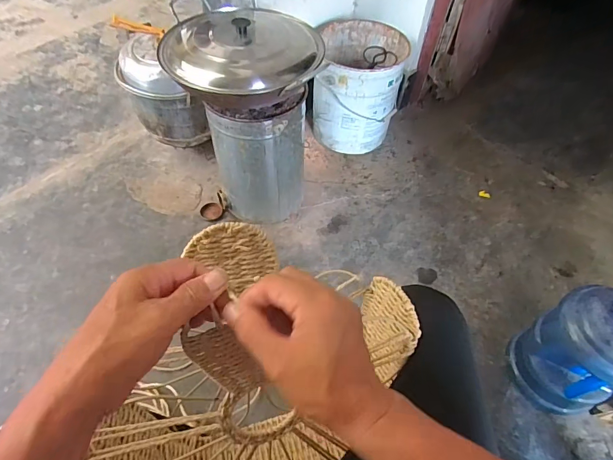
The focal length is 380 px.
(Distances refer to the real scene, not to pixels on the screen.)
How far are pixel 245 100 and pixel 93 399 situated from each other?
2.072 feet

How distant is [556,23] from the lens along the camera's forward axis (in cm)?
147.2

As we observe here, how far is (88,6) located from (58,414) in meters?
2.12

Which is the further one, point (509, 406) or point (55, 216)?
point (55, 216)

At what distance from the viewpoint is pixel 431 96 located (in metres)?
1.43

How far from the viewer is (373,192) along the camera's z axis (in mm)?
1210

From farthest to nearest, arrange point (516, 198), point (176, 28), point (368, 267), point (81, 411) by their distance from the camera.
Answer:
1. point (516, 198)
2. point (368, 267)
3. point (176, 28)
4. point (81, 411)

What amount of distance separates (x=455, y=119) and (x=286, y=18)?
0.83 meters

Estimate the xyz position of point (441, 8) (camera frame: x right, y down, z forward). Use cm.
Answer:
(41.3, -67.6, 117.4)

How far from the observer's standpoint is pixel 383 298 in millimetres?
504

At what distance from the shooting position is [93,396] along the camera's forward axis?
0.24 meters

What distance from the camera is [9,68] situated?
1541 millimetres

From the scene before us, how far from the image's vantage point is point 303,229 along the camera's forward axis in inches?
43.93

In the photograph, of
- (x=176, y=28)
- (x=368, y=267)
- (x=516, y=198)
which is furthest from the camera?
(x=516, y=198)

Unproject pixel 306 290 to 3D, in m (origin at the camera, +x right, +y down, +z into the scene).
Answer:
(0.000, 0.045, 0.289)

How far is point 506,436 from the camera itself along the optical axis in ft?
2.71

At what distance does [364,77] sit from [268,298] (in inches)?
36.03

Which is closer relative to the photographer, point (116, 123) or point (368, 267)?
point (368, 267)

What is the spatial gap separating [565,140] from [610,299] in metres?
0.86

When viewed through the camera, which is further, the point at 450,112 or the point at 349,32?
the point at 450,112

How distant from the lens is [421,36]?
1.22 m

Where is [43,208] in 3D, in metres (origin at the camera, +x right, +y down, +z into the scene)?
(-0.774, -0.063, 1.129)

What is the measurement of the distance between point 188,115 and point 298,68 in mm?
441
